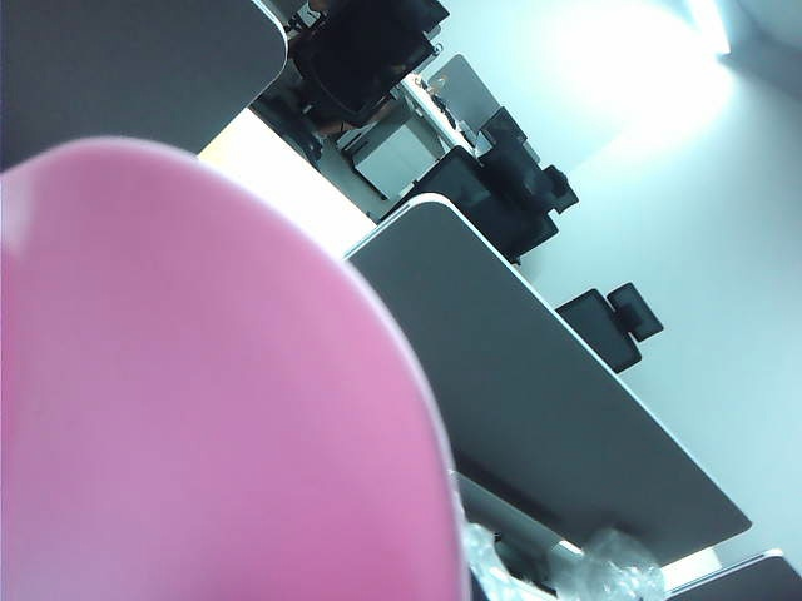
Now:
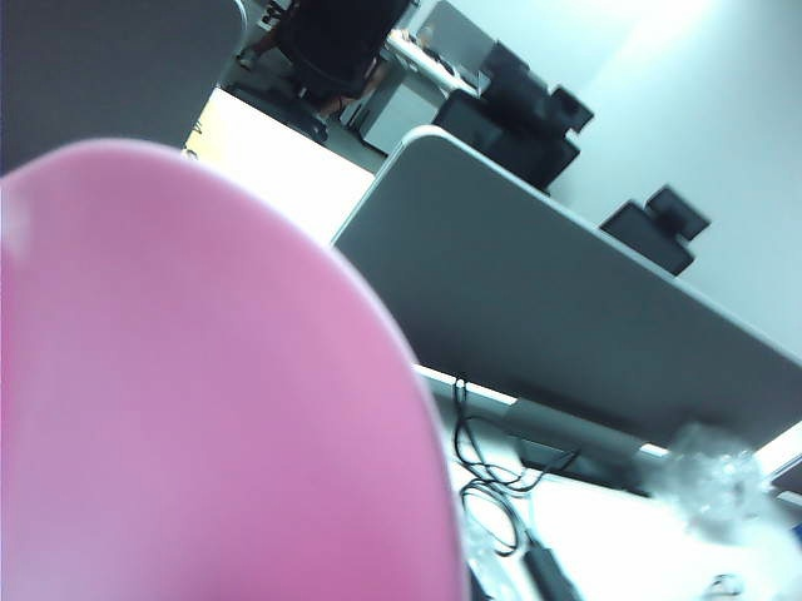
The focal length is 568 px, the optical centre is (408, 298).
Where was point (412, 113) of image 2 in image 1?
[408, 153]
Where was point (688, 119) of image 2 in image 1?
[661, 228]
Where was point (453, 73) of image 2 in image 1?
[454, 126]
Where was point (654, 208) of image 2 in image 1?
[614, 302]
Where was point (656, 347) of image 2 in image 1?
[595, 449]
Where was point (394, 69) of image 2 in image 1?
[399, 108]
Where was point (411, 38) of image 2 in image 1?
[423, 84]
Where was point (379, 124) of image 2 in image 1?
[373, 157]
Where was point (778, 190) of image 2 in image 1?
[728, 315]
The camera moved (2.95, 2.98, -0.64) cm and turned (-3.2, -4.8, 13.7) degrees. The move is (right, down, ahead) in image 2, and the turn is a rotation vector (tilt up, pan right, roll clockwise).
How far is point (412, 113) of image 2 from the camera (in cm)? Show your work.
Match in image 1: (408, 153)
Lens distortion: small
Corrected for the turn = (408, 153) rotated by (3.2, 4.8, -13.7) degrees = (417, 117)
Disparity in x = 417 - 412 = 5 px, too small to triangulate
Depth by eye ~ 398.0 cm
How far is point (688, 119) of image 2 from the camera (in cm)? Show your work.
Match in image 1: (661, 228)
Lens distortion: small
Corrected for the turn = (661, 228) rotated by (3.2, 4.8, -13.7) degrees = (694, 125)
Disparity in x = 694 - 688 = 6 px, too small to triangulate
Depth by eye ~ 316.3 cm
